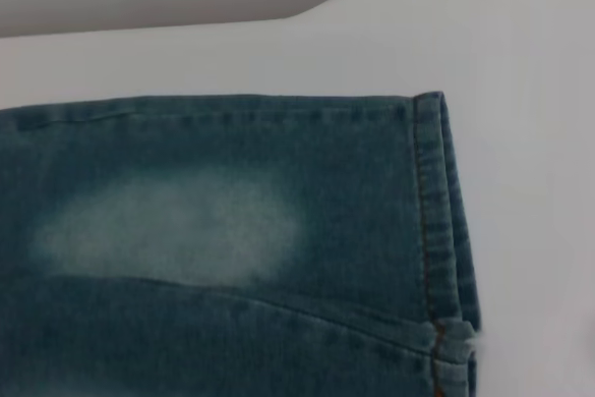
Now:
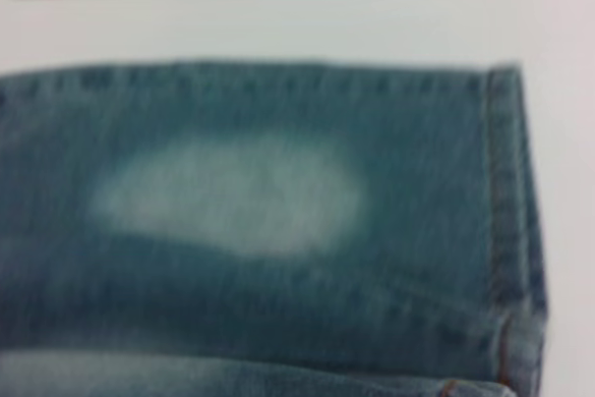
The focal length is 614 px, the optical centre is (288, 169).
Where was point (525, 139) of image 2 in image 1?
[450, 162]
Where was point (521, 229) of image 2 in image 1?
[449, 248]
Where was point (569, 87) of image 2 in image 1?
[488, 109]
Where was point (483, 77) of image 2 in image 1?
[409, 104]
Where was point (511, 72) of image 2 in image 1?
[435, 97]
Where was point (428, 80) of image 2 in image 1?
[358, 110]
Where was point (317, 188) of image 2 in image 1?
[257, 219]
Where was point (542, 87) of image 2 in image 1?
[464, 111]
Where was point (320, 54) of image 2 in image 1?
[255, 87]
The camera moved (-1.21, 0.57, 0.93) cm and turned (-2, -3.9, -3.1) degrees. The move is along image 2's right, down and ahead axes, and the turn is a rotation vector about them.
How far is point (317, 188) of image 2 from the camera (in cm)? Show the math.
Same point in image 1: (257, 219)
Lens distortion: small
With the camera's turn undone = (257, 219) rotated by (2, 3.9, 3.1) degrees = (297, 197)
Disparity in x = 297 - 317 = -20 px
Pixels from centre = 297 - 288 = 9 px
Depth = (focal length * move right - pixels from centre * move ahead) / disparity = (614 * (-1.21) - 9 * 0.93) / (-20) = (-742.94 - 8.37) / (-20) = -751.31 / (-20) = 37.6 cm
